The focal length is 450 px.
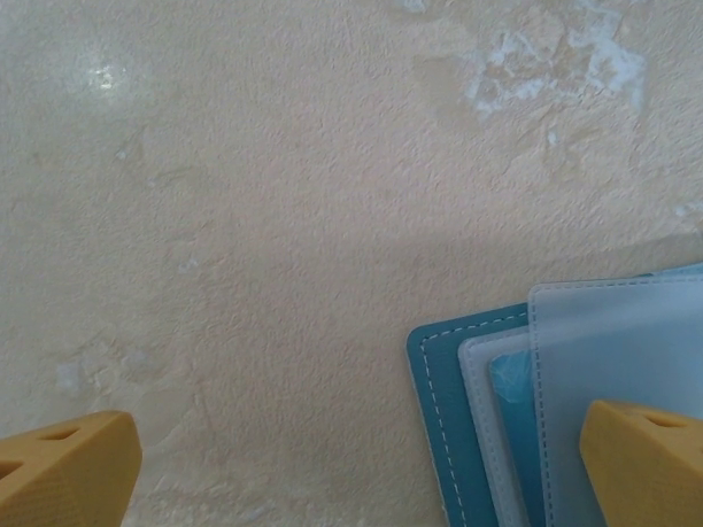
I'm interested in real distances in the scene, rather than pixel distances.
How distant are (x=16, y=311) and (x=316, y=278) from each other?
8.4cm

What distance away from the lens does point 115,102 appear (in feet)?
0.399

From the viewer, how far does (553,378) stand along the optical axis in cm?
9.7

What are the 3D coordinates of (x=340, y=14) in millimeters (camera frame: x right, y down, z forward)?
(-3, -65, 115)

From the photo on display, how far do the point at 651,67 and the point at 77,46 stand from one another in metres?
0.150

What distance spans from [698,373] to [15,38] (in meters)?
0.192

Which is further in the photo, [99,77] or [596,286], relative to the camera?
[99,77]

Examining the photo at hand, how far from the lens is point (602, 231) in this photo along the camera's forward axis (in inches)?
4.13

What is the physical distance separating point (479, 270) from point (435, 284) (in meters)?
0.011

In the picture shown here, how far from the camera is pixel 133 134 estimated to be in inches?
4.74

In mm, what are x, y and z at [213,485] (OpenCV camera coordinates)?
(-35, 56, 113)

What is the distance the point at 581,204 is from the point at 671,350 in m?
0.037

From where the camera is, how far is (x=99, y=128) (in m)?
0.122

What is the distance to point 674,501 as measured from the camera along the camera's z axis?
6.7 centimetres

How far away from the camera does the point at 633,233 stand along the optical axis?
0.341 ft

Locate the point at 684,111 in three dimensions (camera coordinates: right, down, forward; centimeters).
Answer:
(7.8, -3.6, 10.4)

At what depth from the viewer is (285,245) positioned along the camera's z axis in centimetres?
11.4

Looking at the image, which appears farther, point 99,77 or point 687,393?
point 99,77

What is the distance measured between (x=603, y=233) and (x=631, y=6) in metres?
0.056

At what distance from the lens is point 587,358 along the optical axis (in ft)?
0.313
